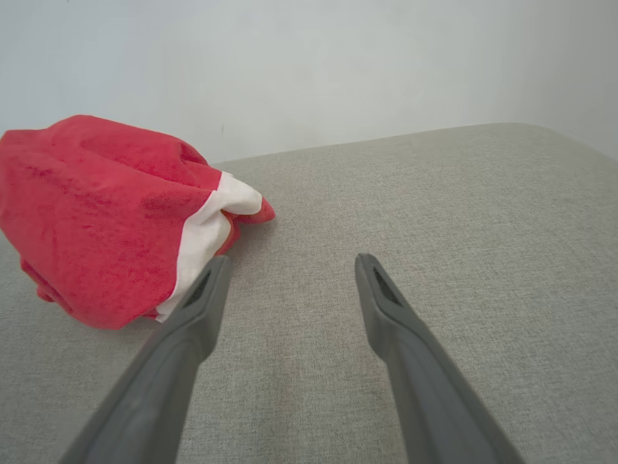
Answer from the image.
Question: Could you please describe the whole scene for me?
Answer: The view looks across a grey, fabric-like surface towards a plain, pale wall. A bunched-up red cloth item with a white band rests on the left side, and the rest of the surface is clear. Two dark grey gripper fingers reach in from the bottom of the view, with nothing held between them.

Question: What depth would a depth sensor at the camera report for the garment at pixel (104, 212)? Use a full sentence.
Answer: The depth of the garment at pixel (104, 212) is 17.4 cm.

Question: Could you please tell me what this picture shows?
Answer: A crumpled red and white piece of fabric lies on a grey textured surface, with two dark grey gripper fingers in the foreground.

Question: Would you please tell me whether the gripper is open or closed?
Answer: It is open.

